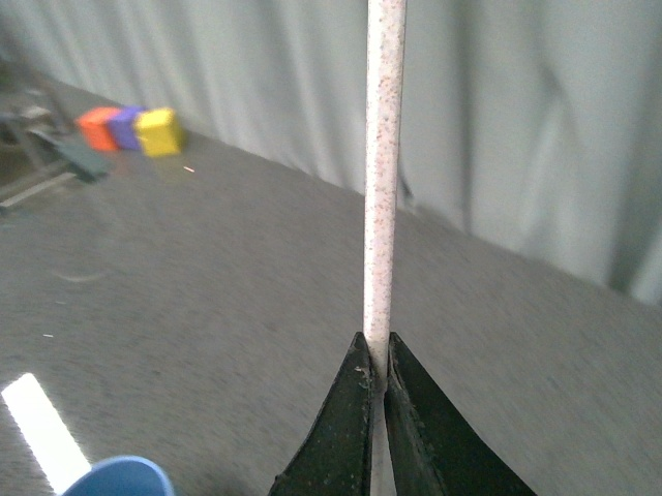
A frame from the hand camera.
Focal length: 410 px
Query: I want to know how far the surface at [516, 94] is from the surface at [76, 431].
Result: Approximately 52.0 cm.
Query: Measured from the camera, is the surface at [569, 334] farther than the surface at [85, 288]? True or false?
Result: False
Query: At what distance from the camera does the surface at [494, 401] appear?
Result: Maybe 34.5 cm.
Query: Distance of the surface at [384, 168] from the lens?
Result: That's 7.7 cm.
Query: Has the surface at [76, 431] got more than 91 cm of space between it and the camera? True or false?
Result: False
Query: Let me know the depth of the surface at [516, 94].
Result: It's about 39.0 cm away.
